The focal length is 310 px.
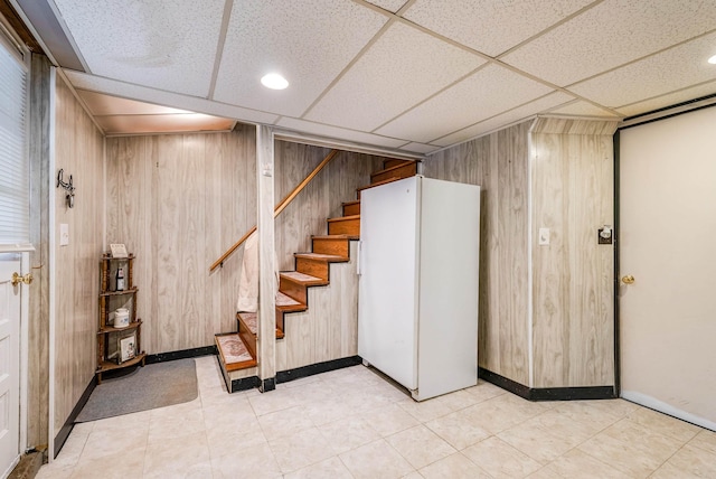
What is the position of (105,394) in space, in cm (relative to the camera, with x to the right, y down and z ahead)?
(-207, 127, 253)

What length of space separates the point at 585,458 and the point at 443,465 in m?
0.86

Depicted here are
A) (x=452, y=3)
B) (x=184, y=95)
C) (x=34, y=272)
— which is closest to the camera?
(x=452, y=3)

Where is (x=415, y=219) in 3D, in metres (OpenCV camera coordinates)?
(0.46, -0.16, 2.45)

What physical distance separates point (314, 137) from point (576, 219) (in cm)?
237

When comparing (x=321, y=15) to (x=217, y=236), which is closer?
(x=321, y=15)

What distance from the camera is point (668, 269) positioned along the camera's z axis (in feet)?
7.53

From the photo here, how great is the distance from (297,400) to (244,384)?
1.65 feet

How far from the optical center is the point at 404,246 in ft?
8.41

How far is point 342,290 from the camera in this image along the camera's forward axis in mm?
3088

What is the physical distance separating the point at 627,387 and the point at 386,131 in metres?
2.94

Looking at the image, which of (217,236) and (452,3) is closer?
(452,3)

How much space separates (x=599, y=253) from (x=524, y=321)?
0.84 m

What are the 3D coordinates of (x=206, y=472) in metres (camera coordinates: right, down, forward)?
(-0.83, 1.28, 1.69)

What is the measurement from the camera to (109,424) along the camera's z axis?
212cm

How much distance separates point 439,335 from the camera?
2.57 meters

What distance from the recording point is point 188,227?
3320 millimetres

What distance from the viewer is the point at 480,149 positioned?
9.59ft

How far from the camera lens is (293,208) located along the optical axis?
3764 mm

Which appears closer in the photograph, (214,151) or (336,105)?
(336,105)

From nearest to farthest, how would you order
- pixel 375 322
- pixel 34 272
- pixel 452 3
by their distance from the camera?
pixel 452 3
pixel 34 272
pixel 375 322

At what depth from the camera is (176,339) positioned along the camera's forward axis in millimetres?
3266

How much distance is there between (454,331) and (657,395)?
1525 mm
